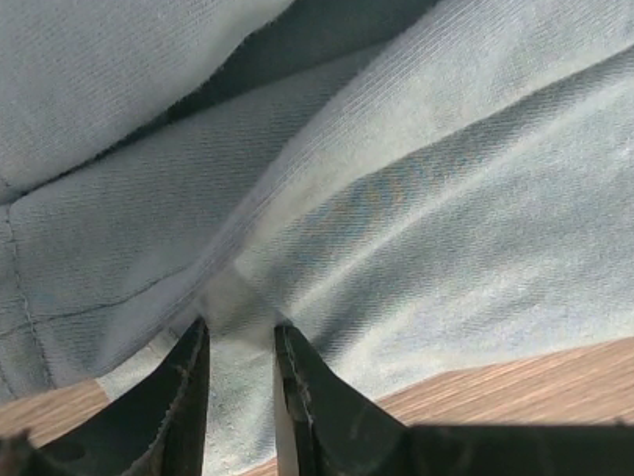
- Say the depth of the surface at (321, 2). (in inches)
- 4.2 in
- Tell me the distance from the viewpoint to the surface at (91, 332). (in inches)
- 4.9 in
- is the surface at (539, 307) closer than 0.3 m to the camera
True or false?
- true
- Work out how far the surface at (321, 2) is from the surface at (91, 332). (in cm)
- 7.9 cm
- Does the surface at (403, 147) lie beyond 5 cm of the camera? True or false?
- true
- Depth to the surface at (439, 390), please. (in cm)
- 18.0 cm
